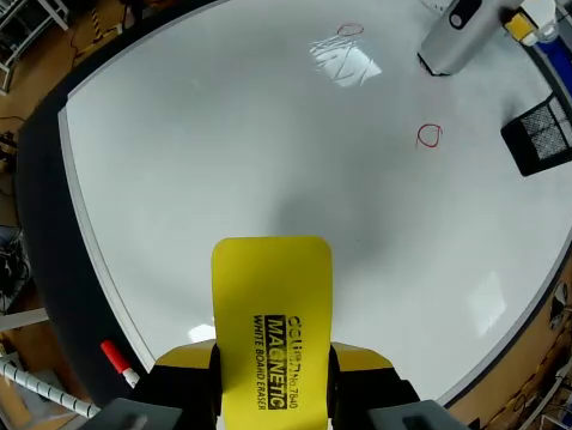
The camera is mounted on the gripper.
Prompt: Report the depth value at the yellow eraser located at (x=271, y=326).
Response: 9.1 cm

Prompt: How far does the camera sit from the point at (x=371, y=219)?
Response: 21.0 cm

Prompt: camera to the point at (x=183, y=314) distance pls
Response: 19.5 cm

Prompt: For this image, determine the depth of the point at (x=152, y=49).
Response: 23.9 cm

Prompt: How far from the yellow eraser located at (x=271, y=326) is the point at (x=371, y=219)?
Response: 14.9 cm

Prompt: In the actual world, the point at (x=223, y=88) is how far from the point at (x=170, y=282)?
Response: 19.4 cm

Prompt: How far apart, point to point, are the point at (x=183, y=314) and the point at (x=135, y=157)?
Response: 15.9 cm

